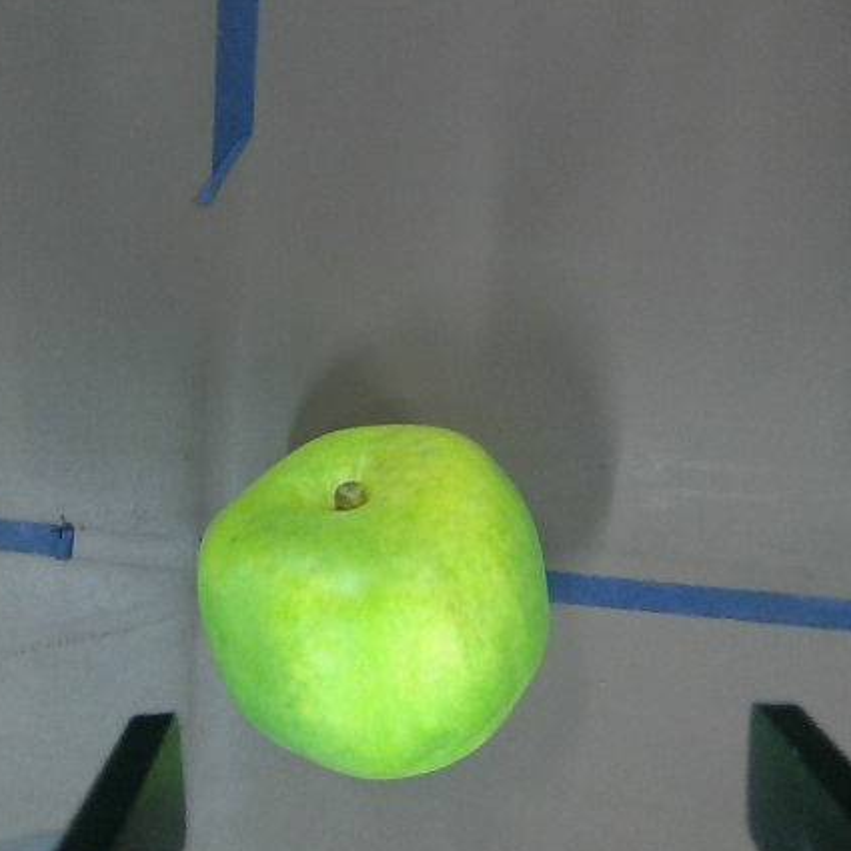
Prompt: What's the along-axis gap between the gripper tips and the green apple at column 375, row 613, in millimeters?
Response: 44

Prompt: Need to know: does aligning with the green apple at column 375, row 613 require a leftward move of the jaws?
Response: Yes.

